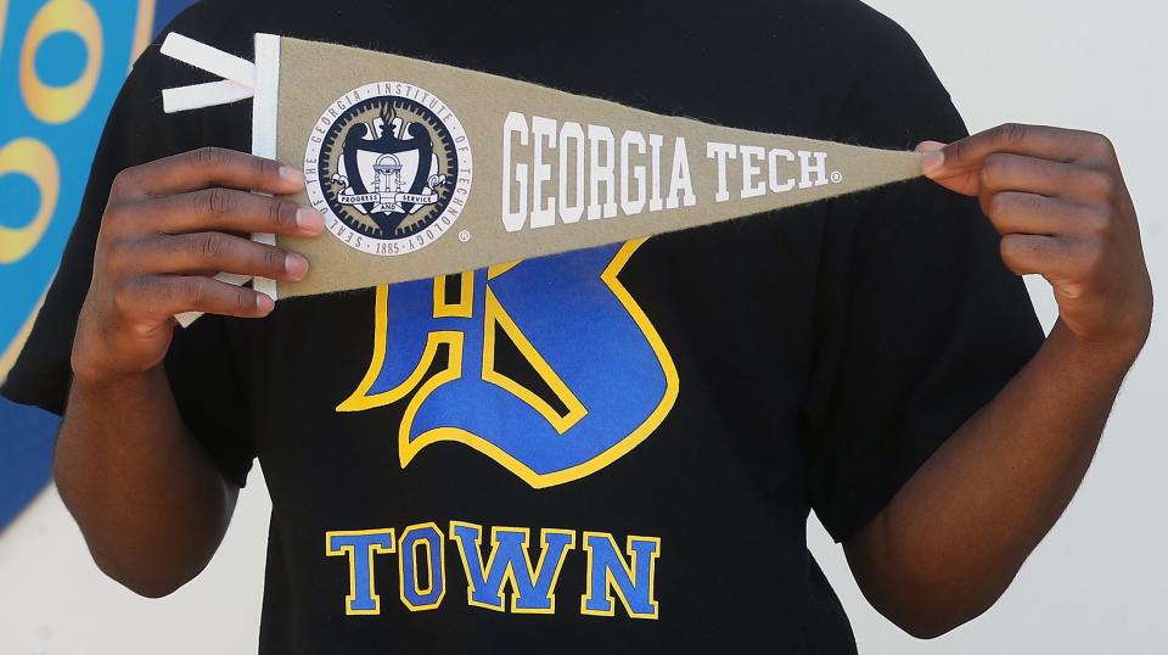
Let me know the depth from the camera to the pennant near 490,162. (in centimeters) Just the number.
120.2
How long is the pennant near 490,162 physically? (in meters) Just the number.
0.425
